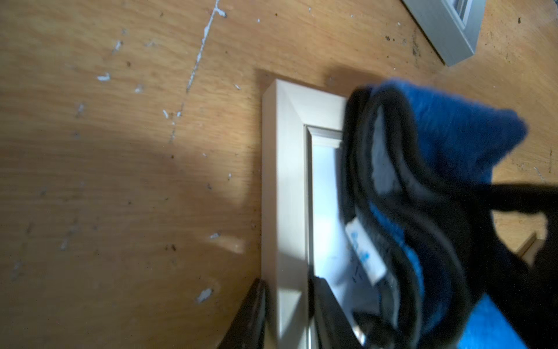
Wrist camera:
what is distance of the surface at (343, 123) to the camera 10.2 cm.
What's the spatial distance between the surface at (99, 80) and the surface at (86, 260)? 6.4 cm.
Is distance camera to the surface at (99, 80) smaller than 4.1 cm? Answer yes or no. No.
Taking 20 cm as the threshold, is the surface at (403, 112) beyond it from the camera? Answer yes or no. No.
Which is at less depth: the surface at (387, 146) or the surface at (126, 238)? The surface at (126, 238).
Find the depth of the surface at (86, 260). 7.2 cm.
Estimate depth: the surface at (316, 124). 9.6 cm.
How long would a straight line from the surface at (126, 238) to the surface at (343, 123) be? 10.8 cm.
